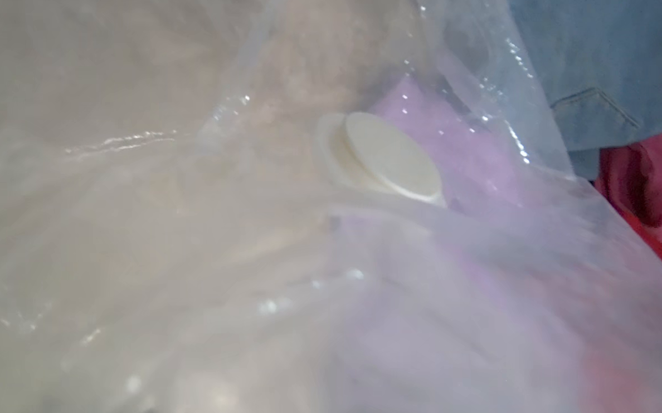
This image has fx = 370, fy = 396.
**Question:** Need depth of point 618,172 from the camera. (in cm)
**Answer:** 47.0cm

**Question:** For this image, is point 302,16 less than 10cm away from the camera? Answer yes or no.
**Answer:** No

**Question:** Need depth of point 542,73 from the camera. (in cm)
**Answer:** 33.8cm

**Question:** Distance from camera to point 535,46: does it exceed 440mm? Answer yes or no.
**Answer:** No

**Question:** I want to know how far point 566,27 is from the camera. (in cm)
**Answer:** 33.9cm

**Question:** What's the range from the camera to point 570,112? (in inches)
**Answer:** 13.9in

